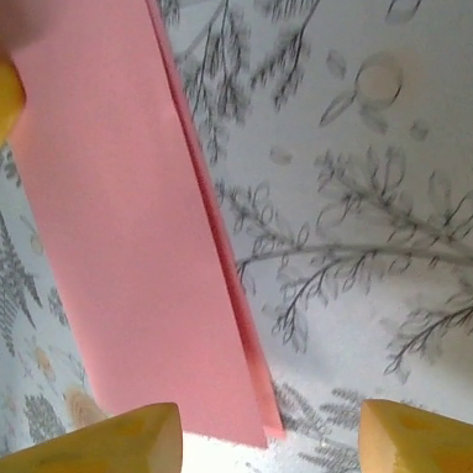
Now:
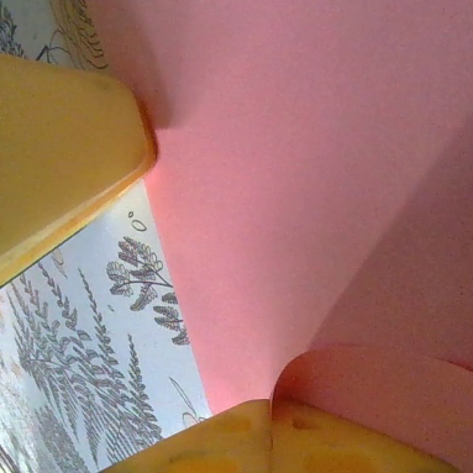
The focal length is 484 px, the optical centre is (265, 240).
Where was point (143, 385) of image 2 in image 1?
[9, 238]
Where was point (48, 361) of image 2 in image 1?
out of view
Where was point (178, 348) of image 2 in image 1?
[19, 189]
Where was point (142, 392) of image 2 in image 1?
[10, 244]
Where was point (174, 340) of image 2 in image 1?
[16, 184]
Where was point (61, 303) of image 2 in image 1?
out of view
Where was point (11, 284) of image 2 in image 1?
out of view
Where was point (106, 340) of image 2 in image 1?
out of view
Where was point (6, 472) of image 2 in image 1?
out of view
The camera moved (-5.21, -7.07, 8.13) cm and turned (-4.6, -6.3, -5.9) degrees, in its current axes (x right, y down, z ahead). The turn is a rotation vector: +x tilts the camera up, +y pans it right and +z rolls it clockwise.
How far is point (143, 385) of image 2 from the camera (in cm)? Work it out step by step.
Same point in image 1: (9, 238)
Lens distortion: small
Corrected for the turn = (9, 238) rotated by (4.6, 6.3, 5.9) degrees = (76, 178)
Shift in y = 178 - 385 = -207 px
Pixels from centre = 178 - 240 = -62 px
Depth = (focal length * move down - pixels from centre * move ahead) / shift = (484 * (-7.07) - (-62) * 8.13) / (-207) = (-3421.88 - (-504.06)) / (-207) = -2917.82 / (-207) = 14.1 cm
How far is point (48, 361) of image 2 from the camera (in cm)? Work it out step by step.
Same point in image 1: out of view, so can't triangulate
Depth by eye: about 21.1 cm
